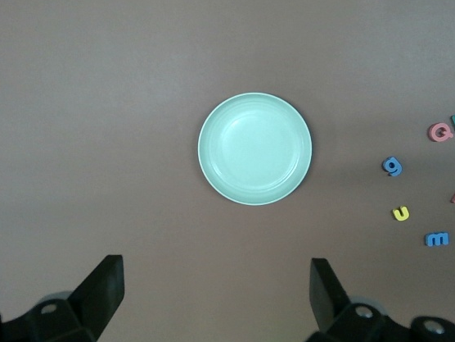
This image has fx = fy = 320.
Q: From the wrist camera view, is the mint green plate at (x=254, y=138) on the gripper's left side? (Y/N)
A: N
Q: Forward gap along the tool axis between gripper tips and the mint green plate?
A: 0.415 meters.
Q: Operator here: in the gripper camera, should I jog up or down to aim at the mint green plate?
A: Up, toward the mint green plate.
